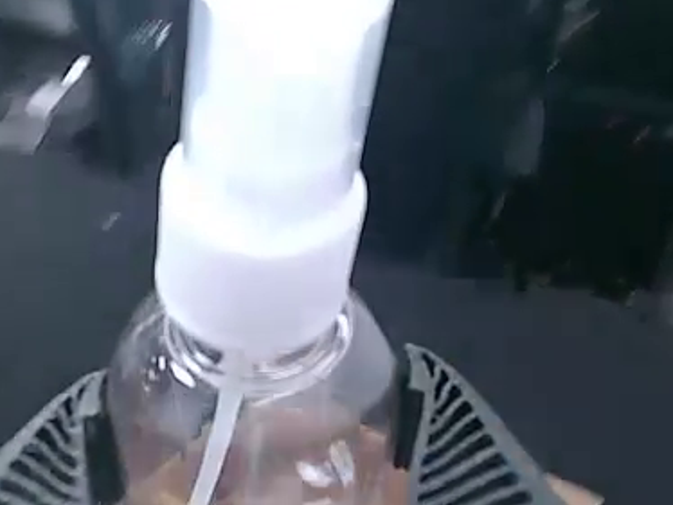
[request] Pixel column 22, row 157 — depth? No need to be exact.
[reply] 58 cm.
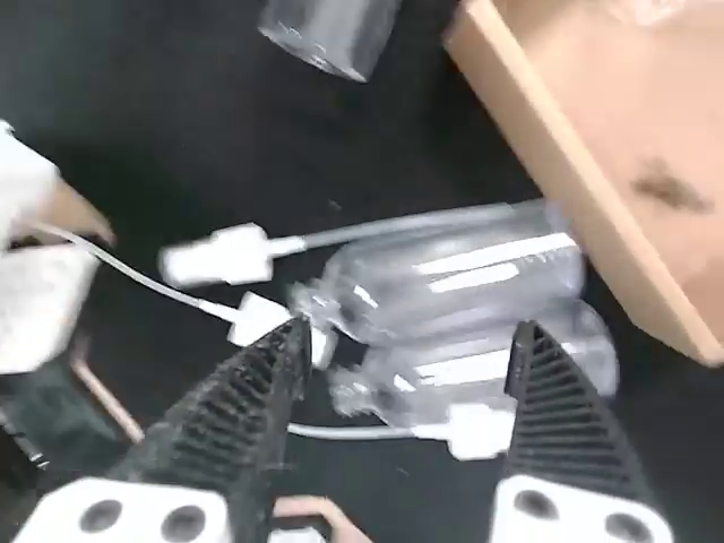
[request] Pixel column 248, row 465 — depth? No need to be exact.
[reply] 9 cm.
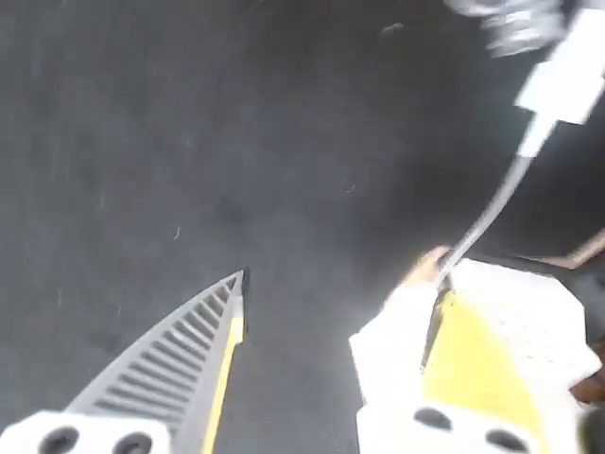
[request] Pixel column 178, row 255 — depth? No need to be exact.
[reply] 22 cm.
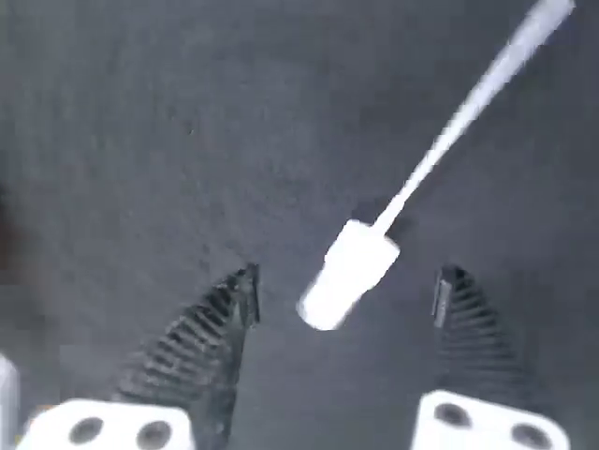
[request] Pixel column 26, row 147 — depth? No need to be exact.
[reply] 17 cm.
